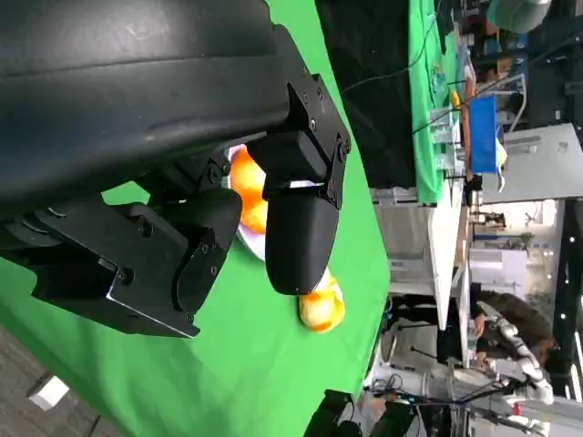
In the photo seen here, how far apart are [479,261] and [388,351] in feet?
6.267

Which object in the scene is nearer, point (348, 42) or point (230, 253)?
point (230, 253)

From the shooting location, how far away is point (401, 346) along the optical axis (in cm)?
333.3

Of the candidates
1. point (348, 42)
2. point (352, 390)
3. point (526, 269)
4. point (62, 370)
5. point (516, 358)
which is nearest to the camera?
point (62, 370)

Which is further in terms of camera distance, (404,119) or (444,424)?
(444,424)

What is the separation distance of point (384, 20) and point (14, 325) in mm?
1004

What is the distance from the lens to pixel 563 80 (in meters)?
2.255

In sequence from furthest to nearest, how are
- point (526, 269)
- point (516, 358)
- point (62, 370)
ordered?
point (526, 269)
point (516, 358)
point (62, 370)

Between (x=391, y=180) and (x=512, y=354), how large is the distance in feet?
5.895

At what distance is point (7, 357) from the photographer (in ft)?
2.342

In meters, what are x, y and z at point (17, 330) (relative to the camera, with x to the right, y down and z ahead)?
(-0.195, 0.078, 0.248)

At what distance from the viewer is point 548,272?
12.454 ft

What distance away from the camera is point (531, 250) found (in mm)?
3914

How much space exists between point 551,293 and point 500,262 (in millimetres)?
566

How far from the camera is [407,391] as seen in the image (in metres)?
2.415

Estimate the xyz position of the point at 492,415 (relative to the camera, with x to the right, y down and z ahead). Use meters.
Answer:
(1.226, 1.232, 2.219)

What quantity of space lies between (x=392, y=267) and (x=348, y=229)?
82.7cm

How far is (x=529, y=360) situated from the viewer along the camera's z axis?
6.848 feet

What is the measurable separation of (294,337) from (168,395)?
0.216 m

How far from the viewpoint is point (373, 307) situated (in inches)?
32.17

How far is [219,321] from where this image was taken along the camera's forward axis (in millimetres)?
372

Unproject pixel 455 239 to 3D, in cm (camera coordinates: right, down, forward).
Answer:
(77.6, 9.9, 175.3)
